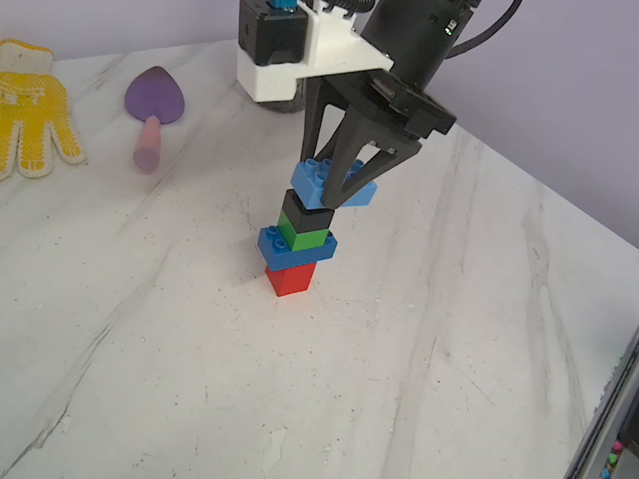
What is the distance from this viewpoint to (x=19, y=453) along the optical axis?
275 millimetres

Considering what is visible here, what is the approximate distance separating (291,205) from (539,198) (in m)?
0.481

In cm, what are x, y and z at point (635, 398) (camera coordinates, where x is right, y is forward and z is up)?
(31.6, 45.6, -15.0)

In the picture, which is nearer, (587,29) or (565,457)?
(565,457)

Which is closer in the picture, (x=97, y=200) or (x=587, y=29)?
(x=97, y=200)

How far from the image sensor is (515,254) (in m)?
0.575

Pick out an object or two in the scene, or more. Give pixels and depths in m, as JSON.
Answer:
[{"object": "blue bar", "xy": [307, 174], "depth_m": 0.351}, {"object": "worktop", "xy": [89, 389], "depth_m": 0.315}]

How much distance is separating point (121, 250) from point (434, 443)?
1.029 ft

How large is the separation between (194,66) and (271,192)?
0.277m

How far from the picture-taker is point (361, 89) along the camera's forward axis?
30.0 centimetres

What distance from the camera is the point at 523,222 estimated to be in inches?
24.86

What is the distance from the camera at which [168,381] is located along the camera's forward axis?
335 mm

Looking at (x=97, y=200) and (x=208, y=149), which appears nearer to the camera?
(x=97, y=200)

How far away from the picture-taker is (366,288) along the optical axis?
0.460 metres

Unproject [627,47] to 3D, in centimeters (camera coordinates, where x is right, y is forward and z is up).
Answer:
(43.2, 65.5, 25.2)

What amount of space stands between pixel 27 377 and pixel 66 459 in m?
0.066

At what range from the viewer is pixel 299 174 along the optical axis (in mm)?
356

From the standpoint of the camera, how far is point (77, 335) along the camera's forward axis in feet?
1.115
